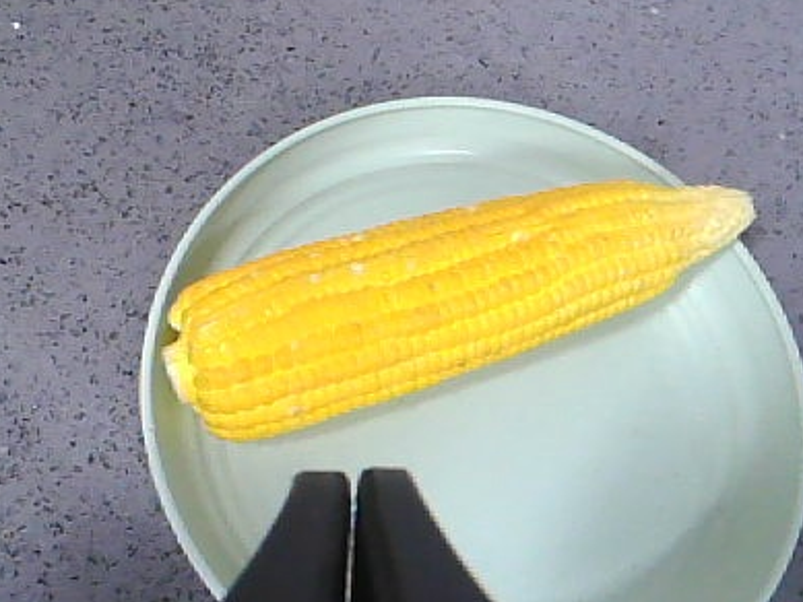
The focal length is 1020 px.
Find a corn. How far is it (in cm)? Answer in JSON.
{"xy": [304, 335], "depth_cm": 27.1}
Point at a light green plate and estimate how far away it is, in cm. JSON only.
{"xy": [616, 477], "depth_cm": 30.2}
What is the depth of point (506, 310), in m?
0.28
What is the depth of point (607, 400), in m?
0.31
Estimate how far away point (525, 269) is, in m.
0.28
